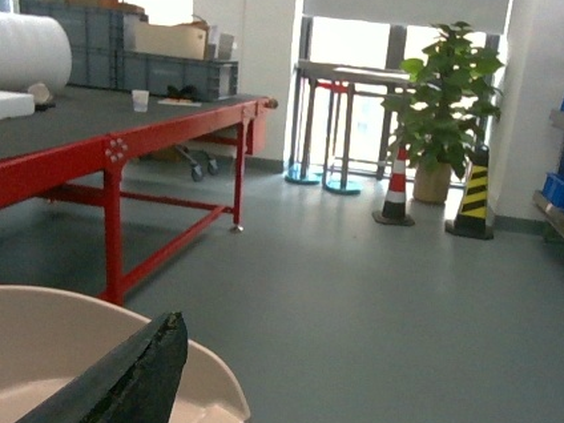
Distance of the tray at pixel (25, 353) from the lens? Answer in mm.
approx. 302 millimetres

distance camera the point at (107, 377)
Answer in mm.
approx. 82 millimetres

Can you tell how far the point at (95, 347) is from the camera? Answer in mm.
approx. 306 millimetres

